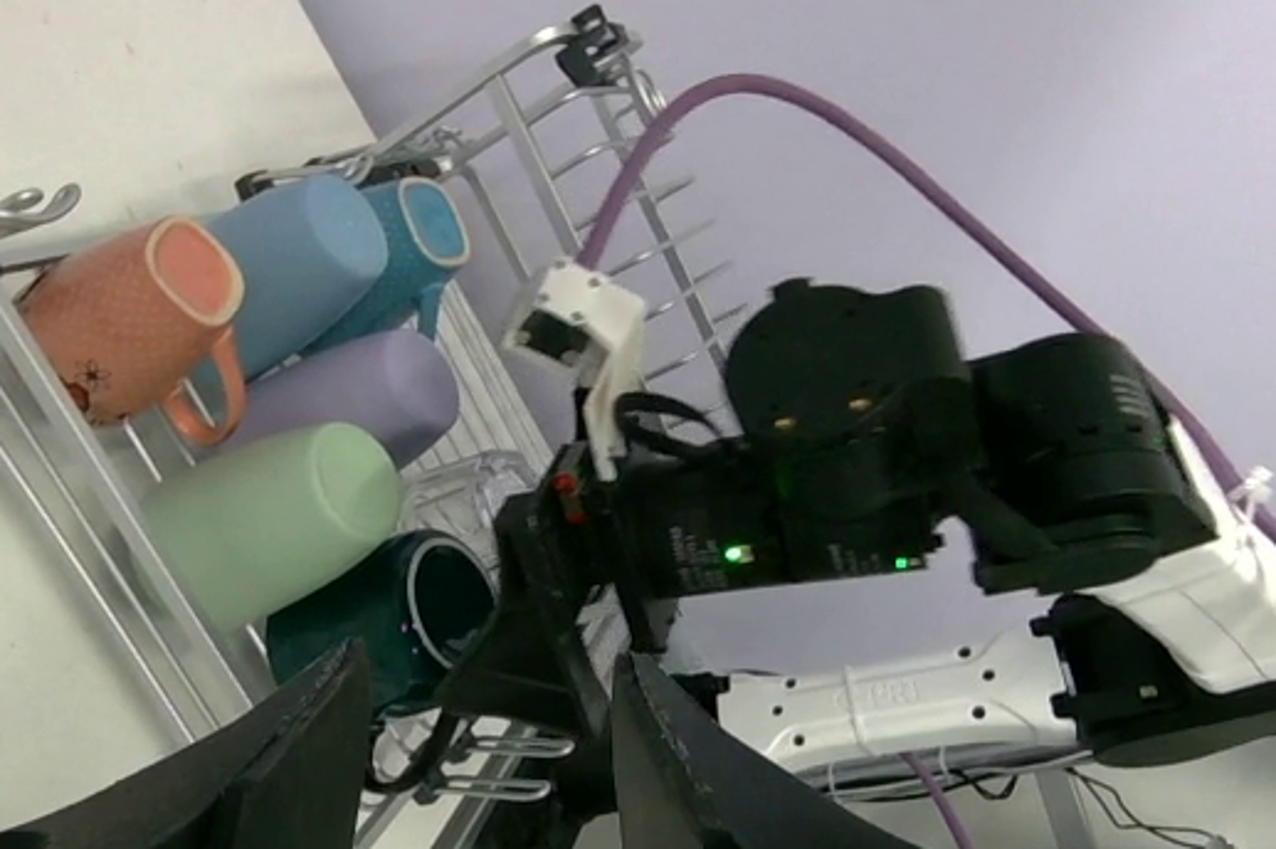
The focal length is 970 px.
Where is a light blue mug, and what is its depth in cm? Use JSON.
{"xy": [309, 245], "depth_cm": 43.0}
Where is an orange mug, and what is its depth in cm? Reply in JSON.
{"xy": [127, 314], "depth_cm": 37.3}
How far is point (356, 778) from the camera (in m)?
0.140
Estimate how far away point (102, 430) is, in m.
0.470
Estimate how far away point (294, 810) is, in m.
0.103
